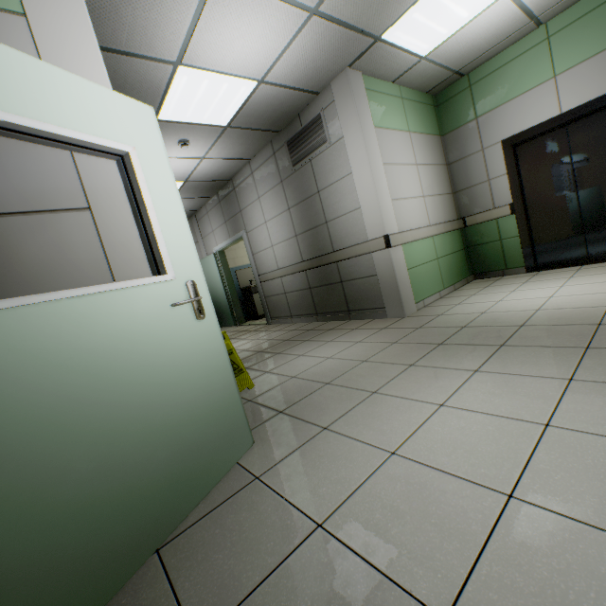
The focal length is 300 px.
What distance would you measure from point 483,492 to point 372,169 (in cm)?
375

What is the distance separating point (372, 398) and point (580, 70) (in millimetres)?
5111

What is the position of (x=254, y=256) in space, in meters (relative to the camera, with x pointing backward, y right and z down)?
(-6.71, -1.08, -1.04)

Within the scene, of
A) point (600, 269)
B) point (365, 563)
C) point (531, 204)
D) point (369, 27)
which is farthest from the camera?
point (531, 204)

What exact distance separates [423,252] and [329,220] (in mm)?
1532

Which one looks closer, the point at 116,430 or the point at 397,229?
the point at 116,430

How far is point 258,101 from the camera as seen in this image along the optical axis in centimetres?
403

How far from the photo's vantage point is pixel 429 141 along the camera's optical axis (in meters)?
5.00

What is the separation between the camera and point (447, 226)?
504 cm

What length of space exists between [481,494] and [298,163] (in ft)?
16.0

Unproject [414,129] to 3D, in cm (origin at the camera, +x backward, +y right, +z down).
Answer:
(-475, 174, -272)

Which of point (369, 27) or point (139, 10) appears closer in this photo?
point (139, 10)

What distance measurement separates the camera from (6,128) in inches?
43.1

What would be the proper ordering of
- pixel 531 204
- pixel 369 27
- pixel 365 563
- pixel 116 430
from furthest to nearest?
pixel 531 204
pixel 369 27
pixel 116 430
pixel 365 563

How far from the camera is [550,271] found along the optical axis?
15.0 ft

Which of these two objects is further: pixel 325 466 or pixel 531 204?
pixel 531 204

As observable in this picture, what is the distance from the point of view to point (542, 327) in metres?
2.54

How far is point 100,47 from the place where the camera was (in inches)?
104

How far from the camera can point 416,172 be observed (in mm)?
4672

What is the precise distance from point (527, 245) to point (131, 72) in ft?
18.7

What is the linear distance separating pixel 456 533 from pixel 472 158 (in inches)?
223

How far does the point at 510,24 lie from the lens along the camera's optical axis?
3.84m

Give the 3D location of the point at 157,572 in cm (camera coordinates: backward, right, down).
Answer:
(-117, -56, 104)
